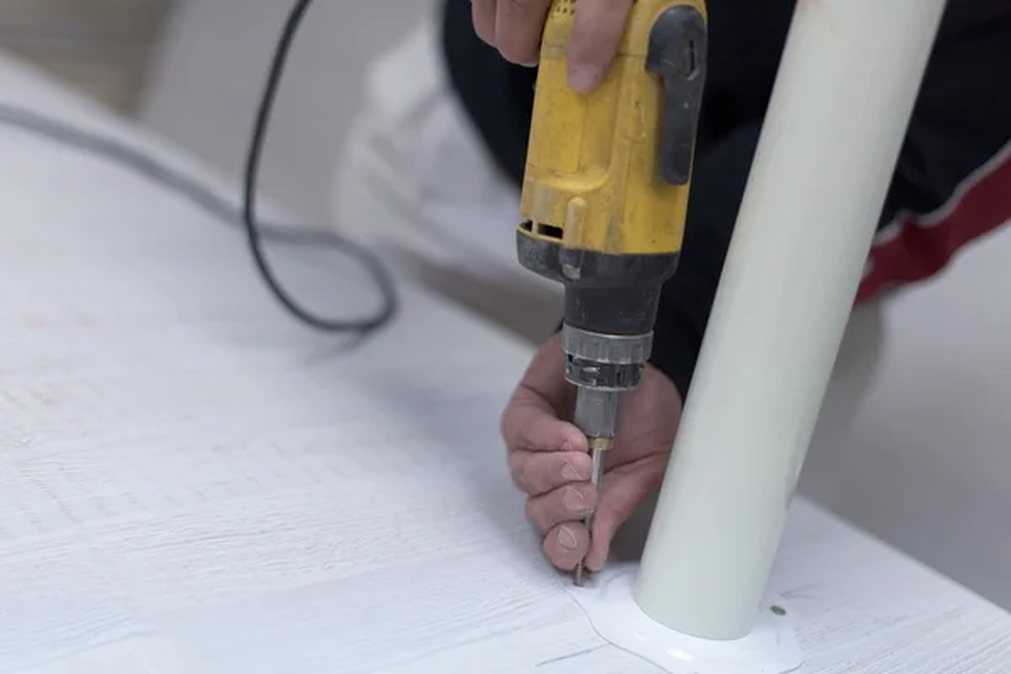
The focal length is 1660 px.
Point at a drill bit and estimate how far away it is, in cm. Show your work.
Pixel: (597, 484)
Edges: (577, 585), (602, 438)
Apparent size = √((602 − 577)² + (585 − 438)²) = 149 px
Real size ≈ 7.5 cm
Distance from the camera = focal length × real size / apparent size = 1660 × 7.5 / 149 = 83.6 cm
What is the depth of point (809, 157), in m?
0.755
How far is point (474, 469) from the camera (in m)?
0.990
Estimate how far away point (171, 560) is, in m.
0.837
